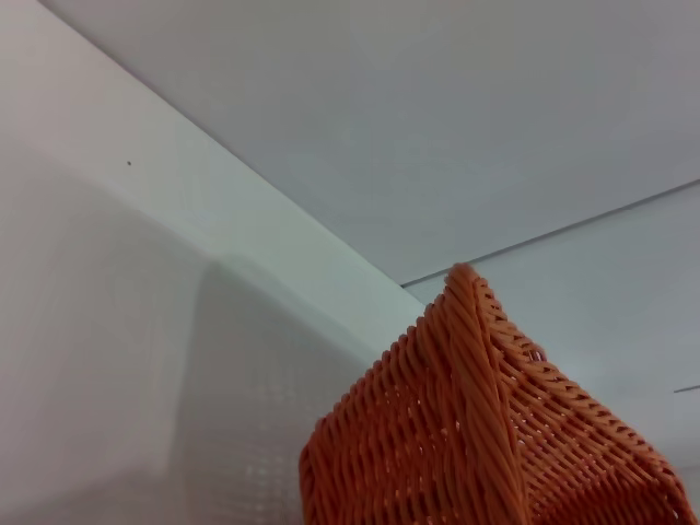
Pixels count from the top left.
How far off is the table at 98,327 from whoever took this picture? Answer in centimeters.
26.6 cm
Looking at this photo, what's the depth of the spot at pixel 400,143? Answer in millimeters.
384 mm
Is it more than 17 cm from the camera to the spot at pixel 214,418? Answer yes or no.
yes
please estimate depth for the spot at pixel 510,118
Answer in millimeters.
368 mm
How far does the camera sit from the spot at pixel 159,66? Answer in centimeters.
34.0 cm
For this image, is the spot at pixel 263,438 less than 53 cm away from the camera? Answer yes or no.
yes
